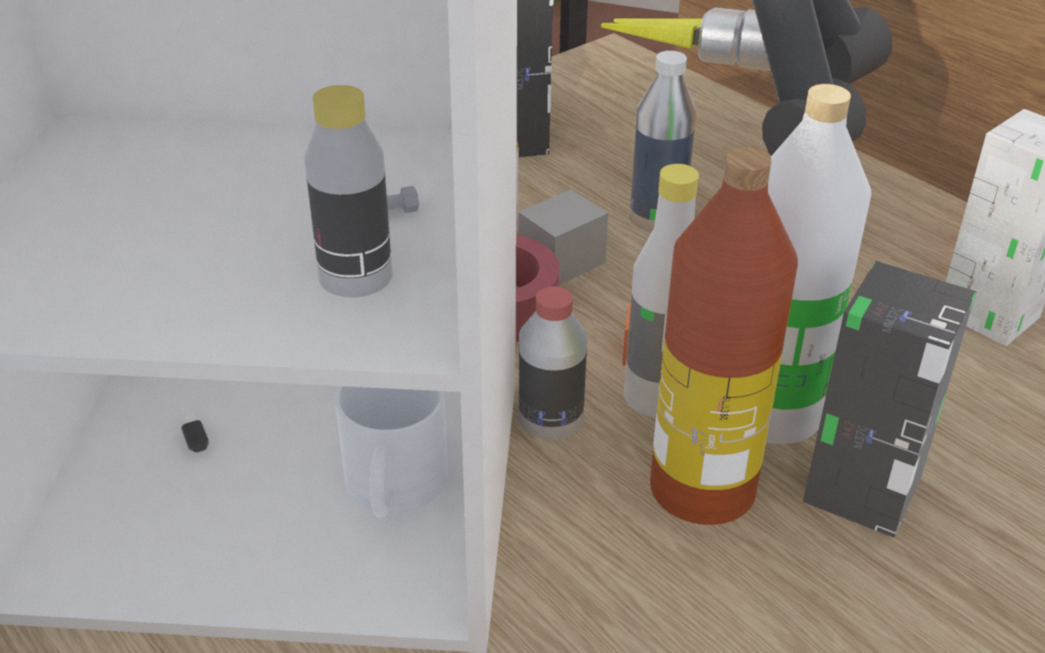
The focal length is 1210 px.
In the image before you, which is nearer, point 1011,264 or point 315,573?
point 315,573

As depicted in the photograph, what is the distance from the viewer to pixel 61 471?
994 millimetres

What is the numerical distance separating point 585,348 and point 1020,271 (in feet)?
1.37

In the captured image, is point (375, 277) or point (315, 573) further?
point (315, 573)

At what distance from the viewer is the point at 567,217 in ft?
3.96

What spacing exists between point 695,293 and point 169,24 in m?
0.44

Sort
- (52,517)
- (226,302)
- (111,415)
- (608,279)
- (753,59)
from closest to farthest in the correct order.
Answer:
(226,302) → (52,517) → (111,415) → (608,279) → (753,59)

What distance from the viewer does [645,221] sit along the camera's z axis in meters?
1.29

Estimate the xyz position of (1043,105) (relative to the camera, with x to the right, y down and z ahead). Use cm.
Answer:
(59.8, -25.3, 138.9)

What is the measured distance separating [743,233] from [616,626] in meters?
0.30

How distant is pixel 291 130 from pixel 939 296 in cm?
50.2

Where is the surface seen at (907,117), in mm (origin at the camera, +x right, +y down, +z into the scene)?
(489, -266, 1540)

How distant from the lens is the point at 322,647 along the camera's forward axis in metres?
0.87

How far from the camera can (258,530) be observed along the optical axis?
3.099ft

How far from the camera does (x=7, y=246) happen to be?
81.1cm

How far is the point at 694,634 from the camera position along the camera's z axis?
885 millimetres

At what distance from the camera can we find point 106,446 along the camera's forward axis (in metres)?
1.02
